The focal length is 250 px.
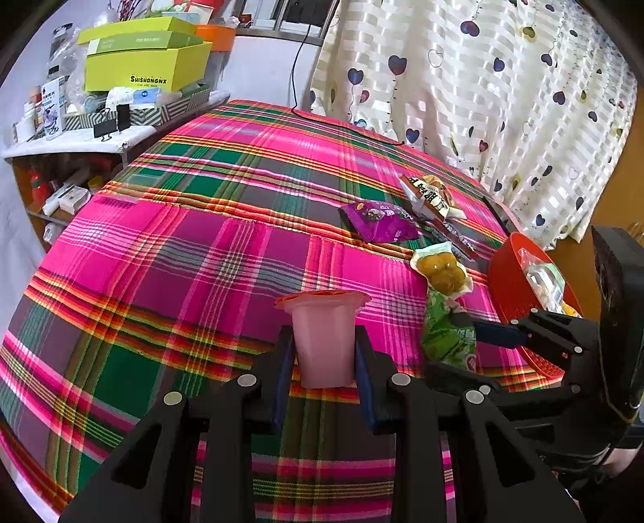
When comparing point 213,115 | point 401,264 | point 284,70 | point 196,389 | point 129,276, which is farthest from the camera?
point 284,70

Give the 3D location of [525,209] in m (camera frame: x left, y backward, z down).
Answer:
(-0.851, -0.742, -0.251)

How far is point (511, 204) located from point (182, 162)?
1.046 metres

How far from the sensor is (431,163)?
1.798 ft

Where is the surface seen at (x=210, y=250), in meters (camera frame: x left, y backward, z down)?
(0.084, -0.177, -0.015)

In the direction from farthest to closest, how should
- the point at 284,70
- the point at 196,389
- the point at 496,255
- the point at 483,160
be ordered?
the point at 483,160 > the point at 284,70 > the point at 496,255 > the point at 196,389

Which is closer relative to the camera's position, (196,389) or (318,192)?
(196,389)

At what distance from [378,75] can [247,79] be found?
0.396 meters

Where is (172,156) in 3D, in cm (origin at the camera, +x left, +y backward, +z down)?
(18.6, -24.9, -14.4)

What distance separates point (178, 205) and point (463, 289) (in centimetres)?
28.8

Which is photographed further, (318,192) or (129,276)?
(318,192)

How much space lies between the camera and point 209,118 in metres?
0.364

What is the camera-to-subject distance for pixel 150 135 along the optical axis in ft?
1.059

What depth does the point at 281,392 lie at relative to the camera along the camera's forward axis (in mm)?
80

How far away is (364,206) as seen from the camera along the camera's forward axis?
234 mm

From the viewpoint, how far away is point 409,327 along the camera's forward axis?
183mm

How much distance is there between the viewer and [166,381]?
0.358ft

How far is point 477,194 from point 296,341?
0.628 meters

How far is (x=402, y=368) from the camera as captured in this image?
0.158 meters

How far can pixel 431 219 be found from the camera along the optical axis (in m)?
0.272

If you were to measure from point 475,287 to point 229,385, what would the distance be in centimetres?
27.4

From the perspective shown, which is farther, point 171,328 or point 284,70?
point 284,70

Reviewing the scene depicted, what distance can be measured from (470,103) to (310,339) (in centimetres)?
81.5
